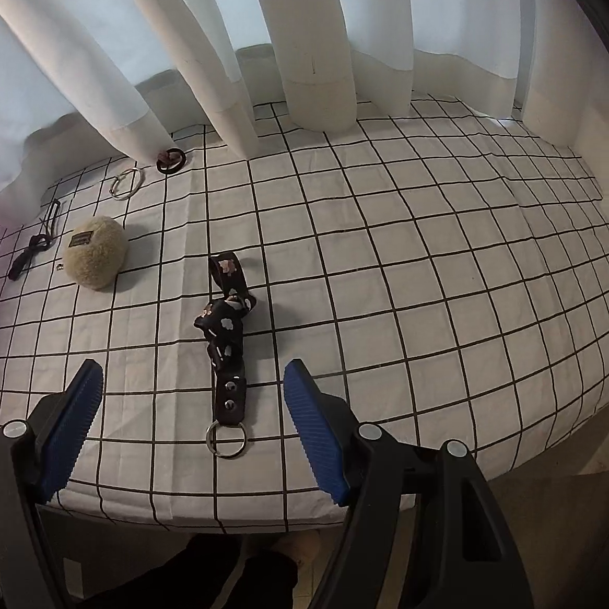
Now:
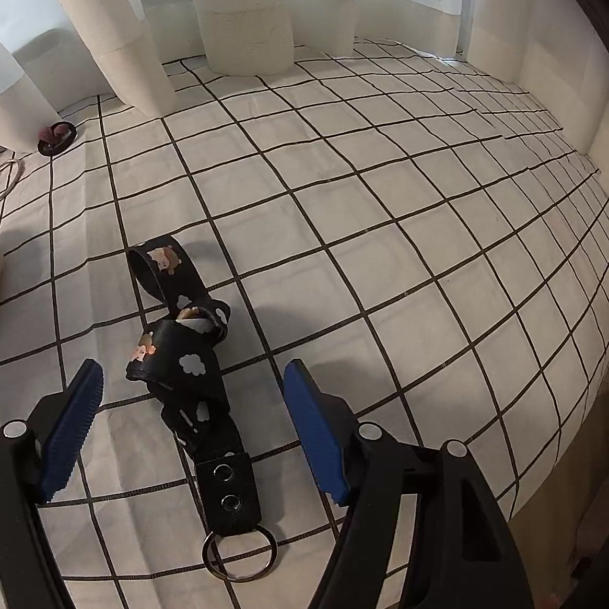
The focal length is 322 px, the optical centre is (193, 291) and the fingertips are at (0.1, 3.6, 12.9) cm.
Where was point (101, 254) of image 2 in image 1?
[193, 254]
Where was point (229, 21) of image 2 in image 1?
[303, 90]
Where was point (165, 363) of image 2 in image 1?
[214, 320]
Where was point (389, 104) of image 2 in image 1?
[420, 168]
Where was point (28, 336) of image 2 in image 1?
[140, 294]
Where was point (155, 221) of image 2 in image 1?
[230, 239]
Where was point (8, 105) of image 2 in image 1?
[135, 130]
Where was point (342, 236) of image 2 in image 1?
[339, 271]
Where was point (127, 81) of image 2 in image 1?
[224, 132]
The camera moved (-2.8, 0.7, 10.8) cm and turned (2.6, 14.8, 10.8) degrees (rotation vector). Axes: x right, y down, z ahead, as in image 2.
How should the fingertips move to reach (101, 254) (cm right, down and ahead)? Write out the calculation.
In image 1: (193, 254)
Lens distortion: small
Without the rotation = (193, 254) rotated by (-2.6, -14.8, -10.8) degrees = (103, 276)
Shift in y = 276 - 254 = 22 px
Pixels from centre = 276 - 291 = -15 px
Depth = (focal length * move down - pixels from centre * move ahead) / shift = (322 * 0.7 - (-15) * 10.8) / 22 = (225.4 - (-162)) / 22 = 387.4 / 22 = 17.6 cm
Right of the camera ~ -5.2 cm
Down from the camera ~ -2.1 cm
Offset = (right, down, depth) - fingertips = (-5.2, -2.1, 17.6) - (0.1, 3.6, 12.9) = (-5.3, -5.7, 4.7) cm
If I closed now, would that point be between the fingertips? no
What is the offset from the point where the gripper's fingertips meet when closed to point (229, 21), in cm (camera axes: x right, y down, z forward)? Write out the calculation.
In image 1: (303, 90)
Lens distortion: too large to triangulate
Depth ~ 18.5 cm
Right of the camera ~ 2.8 cm
Down from the camera ~ -21.2 cm
Offset = (right, down, depth) - fingertips = (2.8, -21.2, 18.5) - (0.1, 3.6, 12.9) = (2.7, -24.8, 5.6) cm
If I closed now, would that point be between the fingertips? no
